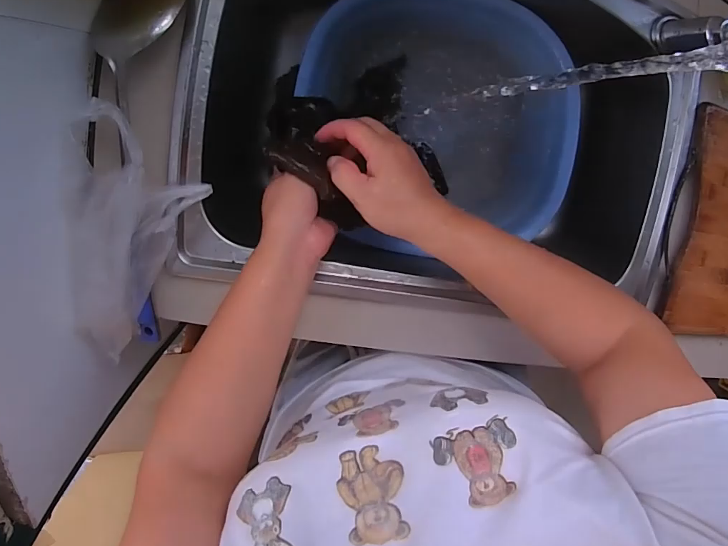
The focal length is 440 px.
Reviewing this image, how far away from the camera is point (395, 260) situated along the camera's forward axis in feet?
1.525

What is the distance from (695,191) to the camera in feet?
1.264

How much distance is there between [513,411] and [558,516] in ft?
0.270

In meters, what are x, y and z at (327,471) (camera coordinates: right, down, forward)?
(-0.023, 0.120, 0.247)

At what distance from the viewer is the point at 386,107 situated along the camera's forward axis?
0.515m

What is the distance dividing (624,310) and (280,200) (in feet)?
0.976

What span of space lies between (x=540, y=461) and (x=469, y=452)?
0.140 feet

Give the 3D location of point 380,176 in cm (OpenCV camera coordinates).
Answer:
(1.3, -7.7, 34.2)

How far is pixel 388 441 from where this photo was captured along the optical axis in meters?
0.258

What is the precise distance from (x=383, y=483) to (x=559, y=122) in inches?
17.40

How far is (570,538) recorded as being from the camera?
173 mm

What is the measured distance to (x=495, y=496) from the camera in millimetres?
215

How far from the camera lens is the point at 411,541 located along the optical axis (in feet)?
0.654

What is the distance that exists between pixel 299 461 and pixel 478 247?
0.209 m

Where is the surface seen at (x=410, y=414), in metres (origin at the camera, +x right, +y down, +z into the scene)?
(0.030, 0.093, 0.277)

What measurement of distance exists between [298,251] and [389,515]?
8.66 inches

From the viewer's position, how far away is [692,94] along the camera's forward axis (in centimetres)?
35.2

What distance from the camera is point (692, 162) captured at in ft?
1.207
